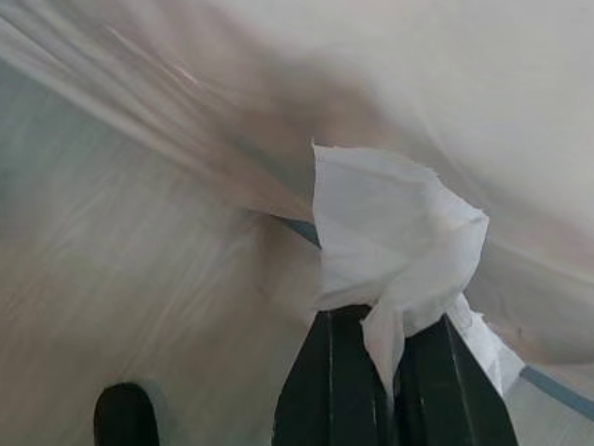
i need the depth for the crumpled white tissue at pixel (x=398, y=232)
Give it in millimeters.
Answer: 86 millimeters
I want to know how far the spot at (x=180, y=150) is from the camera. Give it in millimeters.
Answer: 329 millimeters
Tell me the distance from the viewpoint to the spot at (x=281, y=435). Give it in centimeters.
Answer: 7.0 centimeters
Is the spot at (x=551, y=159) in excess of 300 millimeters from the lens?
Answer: no
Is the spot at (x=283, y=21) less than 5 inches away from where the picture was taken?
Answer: no
